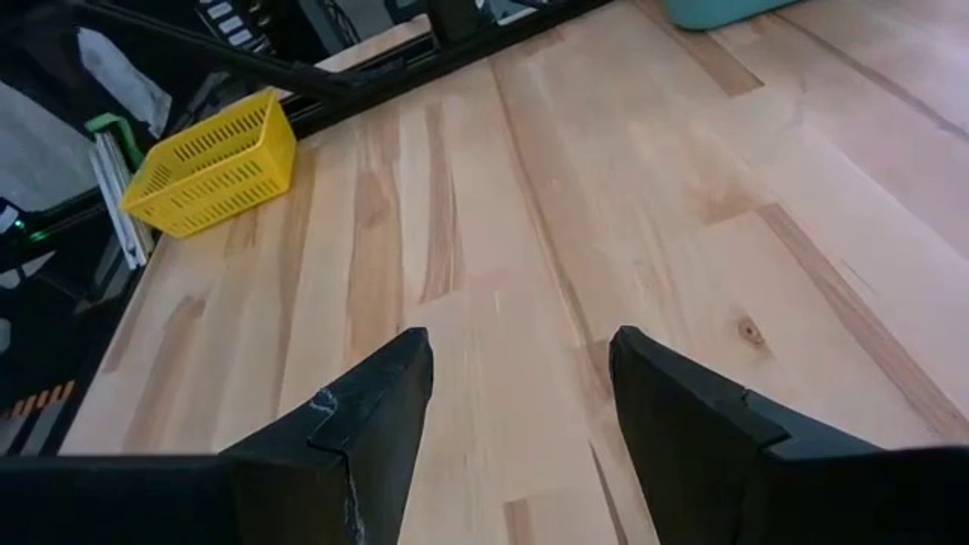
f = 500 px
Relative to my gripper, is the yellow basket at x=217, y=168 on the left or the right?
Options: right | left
left
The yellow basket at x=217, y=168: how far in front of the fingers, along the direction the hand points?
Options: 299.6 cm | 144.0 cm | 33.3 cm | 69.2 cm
33.3 cm
